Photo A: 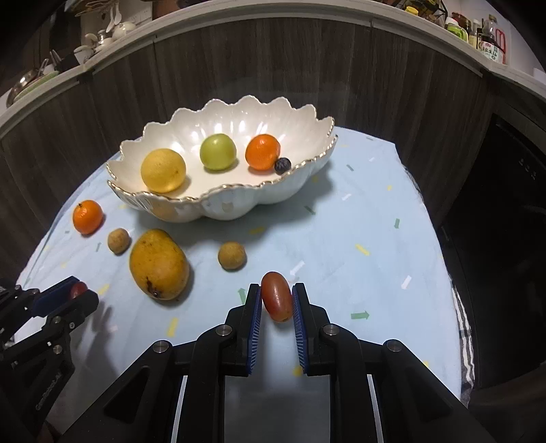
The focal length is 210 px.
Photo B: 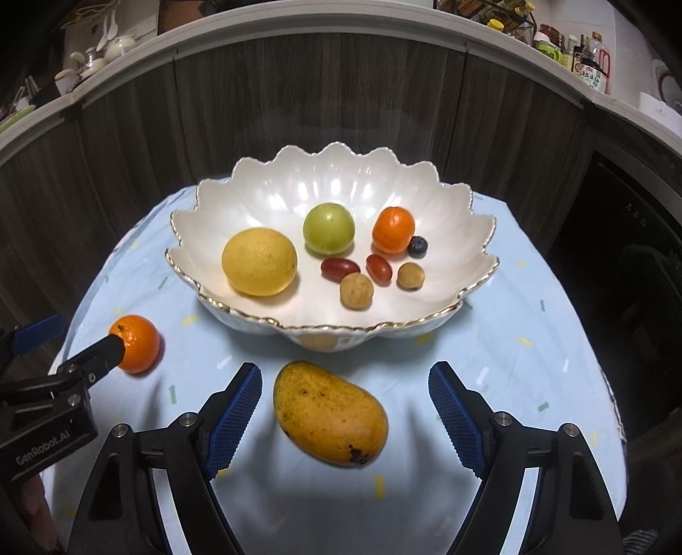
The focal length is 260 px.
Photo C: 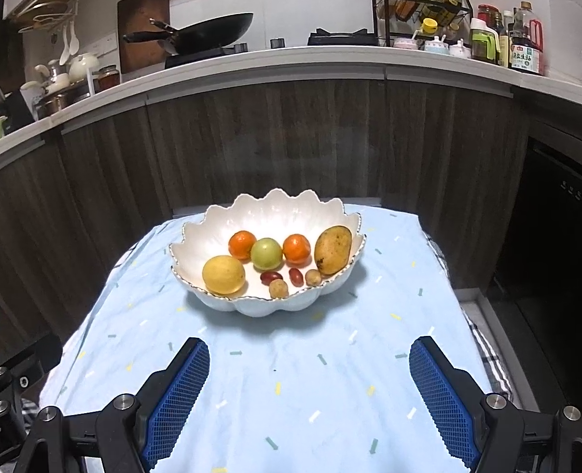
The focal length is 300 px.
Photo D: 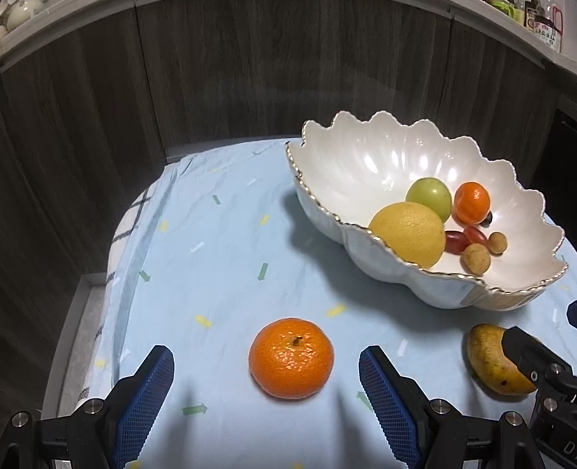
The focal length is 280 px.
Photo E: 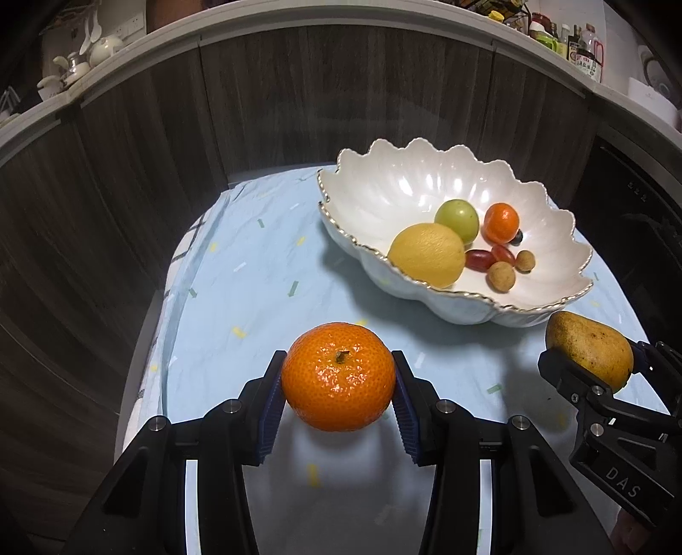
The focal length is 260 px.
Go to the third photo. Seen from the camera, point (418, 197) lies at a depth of 735 millimeters.
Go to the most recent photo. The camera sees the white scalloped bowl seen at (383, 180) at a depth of 293 millimeters.
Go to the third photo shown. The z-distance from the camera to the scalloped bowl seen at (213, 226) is 501 millimeters.
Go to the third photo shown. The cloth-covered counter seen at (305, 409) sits 254 millimeters from the camera.
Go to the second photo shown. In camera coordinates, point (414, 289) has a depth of 219 millimeters.
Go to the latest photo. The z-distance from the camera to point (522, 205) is 260 millimeters.
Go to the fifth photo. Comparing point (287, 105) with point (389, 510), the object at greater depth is point (287, 105).
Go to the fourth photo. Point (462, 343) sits 170 millimeters from the camera.
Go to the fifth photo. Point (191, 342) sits 182 millimeters from the camera.
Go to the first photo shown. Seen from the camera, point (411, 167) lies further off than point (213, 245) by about 345 millimeters.
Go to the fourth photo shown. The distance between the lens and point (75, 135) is 442 millimeters.
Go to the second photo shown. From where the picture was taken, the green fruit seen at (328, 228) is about 221 millimeters away.
